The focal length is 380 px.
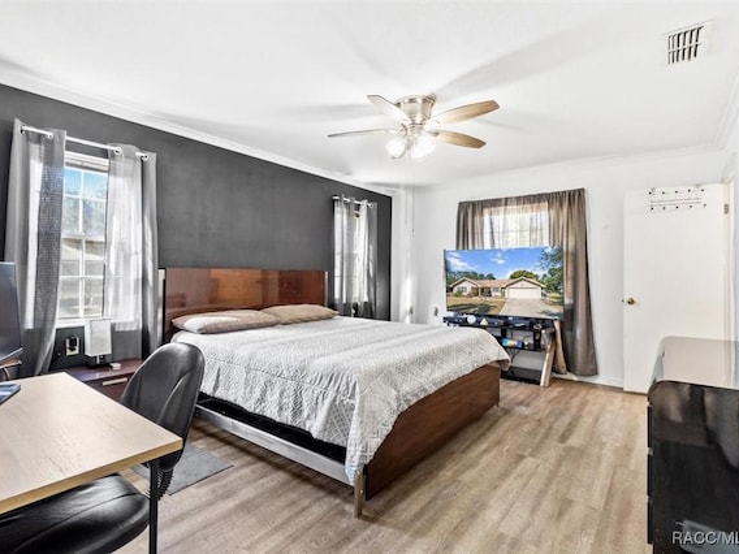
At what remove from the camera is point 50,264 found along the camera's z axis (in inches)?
104

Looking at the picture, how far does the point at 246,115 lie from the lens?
3.25 m

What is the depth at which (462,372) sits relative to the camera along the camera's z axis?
2.90 meters

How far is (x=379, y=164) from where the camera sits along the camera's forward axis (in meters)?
4.74

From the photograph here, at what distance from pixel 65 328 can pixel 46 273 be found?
1.53 ft

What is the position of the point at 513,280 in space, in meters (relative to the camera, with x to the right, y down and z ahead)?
(1.75, 0.04, 4.78)

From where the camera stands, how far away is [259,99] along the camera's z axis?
116 inches

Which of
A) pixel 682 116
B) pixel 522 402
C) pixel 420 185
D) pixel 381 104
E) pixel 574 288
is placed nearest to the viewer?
pixel 381 104

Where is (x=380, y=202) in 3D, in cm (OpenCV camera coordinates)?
(17, -121, 621)

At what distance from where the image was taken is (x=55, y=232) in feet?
8.71

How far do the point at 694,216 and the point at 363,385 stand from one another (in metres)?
3.93

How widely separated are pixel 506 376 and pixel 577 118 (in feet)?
10.1

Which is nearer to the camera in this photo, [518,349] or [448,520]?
[448,520]

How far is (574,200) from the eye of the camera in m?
4.74

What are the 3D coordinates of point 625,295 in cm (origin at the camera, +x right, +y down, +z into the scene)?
(278, 21, 431)

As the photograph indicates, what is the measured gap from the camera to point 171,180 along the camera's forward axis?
349 cm

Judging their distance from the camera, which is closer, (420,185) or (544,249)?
(544,249)

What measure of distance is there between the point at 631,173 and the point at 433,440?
153 inches

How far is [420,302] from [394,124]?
3.30 meters

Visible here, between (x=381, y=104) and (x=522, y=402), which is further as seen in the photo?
(x=522, y=402)

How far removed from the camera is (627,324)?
4.30 meters

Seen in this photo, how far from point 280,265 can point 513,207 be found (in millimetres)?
3134

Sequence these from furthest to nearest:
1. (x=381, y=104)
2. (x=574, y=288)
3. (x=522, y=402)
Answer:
(x=574, y=288)
(x=522, y=402)
(x=381, y=104)
